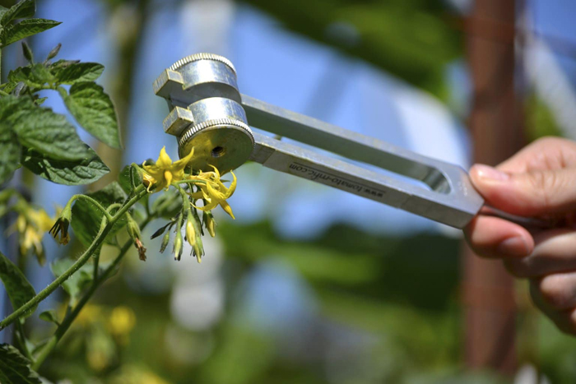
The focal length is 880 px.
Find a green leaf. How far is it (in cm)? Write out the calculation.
Location: (66, 168)
Endpoints: (0, 158), (109, 171)
Span in pixels = √((109 − 0)² + (171 − 158)²) = 110 px
True span ≈ 4.1 cm
Distance from the camera = focal length × true span / span in pixels = 880 × 4.1 / 110 = 32.8 cm
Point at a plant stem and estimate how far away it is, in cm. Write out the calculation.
Location: (81, 303)
Endpoints: (32, 367), (149, 216)
Span in pixels = √((149 − 32)² + (367 − 216)²) = 191 px
True span ≈ 8.1 cm
Distance from the camera = focal length × true span / span in pixels = 880 × 8.1 / 191 = 37.3 cm
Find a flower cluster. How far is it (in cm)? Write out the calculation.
Location: (190, 200)
Endpoints: (164, 147), (201, 261)
Span in pixels = √((201 − 164)² + (261 − 147)²) = 120 px
True span ≈ 4.6 cm
Distance from the camera = focal length × true span / span in pixels = 880 × 4.6 / 120 = 33.7 cm
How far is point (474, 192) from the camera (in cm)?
47.5
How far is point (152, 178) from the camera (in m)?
0.329
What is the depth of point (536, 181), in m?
0.498
